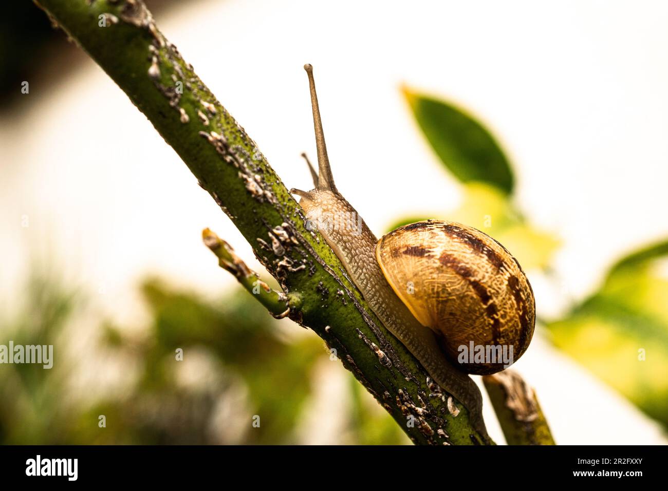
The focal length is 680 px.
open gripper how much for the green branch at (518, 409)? Around 7 mm, I'd say.
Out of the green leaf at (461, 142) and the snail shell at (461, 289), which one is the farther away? The farther one is the green leaf.
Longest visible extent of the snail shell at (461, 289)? Around 29 mm, longest side.
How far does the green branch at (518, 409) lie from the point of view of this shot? The depth is 112 mm.
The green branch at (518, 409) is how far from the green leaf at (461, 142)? Best guess: 81 mm.
